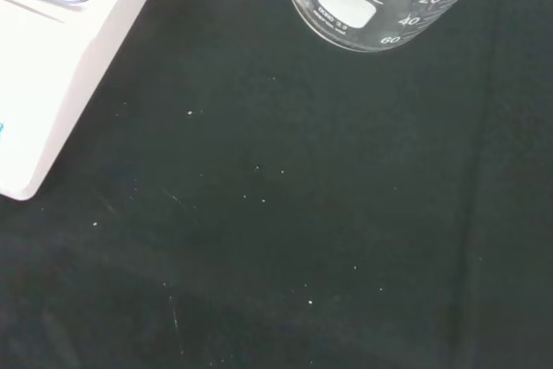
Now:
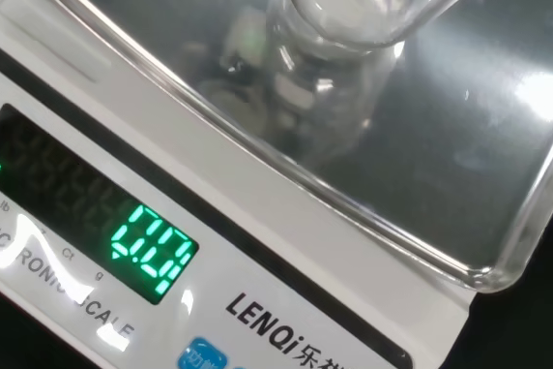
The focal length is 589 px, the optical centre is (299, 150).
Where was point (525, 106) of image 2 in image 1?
out of view
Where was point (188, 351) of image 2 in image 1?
out of view
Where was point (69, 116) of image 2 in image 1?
out of view
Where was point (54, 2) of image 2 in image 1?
out of view
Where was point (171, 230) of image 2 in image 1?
out of view
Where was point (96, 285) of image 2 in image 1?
out of view
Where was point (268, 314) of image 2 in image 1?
out of view
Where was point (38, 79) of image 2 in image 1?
out of view
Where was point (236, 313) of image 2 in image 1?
out of view
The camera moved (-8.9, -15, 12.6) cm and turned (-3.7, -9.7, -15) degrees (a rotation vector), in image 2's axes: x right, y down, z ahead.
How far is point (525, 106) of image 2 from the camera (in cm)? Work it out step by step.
In image 1: out of view, so can't triangulate
Depth ~ 19.7 cm
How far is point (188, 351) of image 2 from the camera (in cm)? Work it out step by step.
In image 1: out of view, so can't triangulate
Depth ~ 19.1 cm
